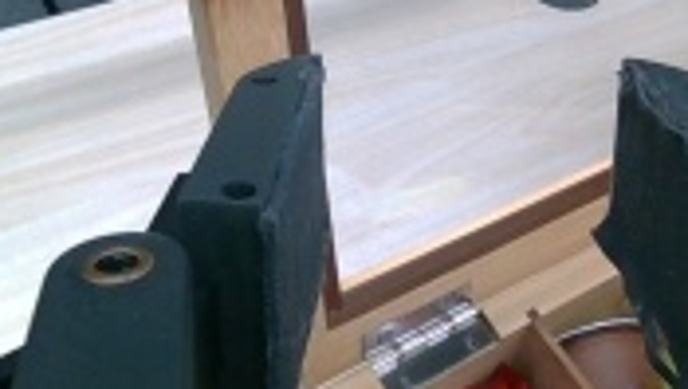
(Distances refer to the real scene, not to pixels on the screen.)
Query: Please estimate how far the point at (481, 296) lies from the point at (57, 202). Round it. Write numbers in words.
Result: Nineteen centimetres
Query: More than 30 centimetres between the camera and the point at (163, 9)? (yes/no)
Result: Yes
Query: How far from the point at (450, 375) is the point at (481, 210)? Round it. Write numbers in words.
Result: Five centimetres
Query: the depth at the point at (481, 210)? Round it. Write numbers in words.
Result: Twenty-six centimetres
